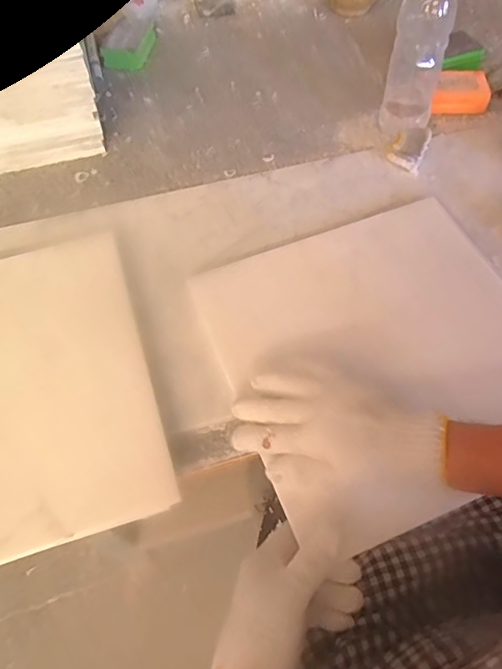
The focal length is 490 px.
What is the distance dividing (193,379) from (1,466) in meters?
0.177

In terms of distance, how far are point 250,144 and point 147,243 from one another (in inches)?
8.47

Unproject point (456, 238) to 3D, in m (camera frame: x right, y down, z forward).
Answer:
(0.228, -0.107, 0.538)

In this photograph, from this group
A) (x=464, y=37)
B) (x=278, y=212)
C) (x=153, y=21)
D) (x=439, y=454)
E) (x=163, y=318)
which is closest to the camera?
(x=439, y=454)

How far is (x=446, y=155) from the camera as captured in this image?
610mm

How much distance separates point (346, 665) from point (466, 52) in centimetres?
74.9

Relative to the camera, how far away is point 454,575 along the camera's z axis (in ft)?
1.380

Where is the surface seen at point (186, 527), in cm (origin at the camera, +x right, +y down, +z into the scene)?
(-14.9, 44.6, 112.2)

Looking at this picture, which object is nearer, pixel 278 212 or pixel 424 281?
pixel 424 281

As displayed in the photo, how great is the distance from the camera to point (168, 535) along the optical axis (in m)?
1.109

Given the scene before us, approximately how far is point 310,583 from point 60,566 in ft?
3.094

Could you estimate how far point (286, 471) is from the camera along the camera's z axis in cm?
38.7

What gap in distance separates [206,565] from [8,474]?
0.817 meters

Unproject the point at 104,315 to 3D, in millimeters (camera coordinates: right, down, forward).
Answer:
(-147, -19, 489)

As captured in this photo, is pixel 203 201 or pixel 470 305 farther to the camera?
pixel 203 201

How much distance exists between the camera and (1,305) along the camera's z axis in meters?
0.486

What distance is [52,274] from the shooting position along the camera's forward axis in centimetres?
50.7

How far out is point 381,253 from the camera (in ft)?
1.741

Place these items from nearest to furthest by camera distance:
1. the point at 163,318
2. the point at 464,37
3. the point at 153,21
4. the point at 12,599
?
the point at 163,318 → the point at 464,37 → the point at 153,21 → the point at 12,599

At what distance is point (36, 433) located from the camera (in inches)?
16.83

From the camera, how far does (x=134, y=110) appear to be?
0.693 m

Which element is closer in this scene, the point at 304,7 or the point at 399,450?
the point at 399,450

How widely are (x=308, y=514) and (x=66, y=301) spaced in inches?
12.26
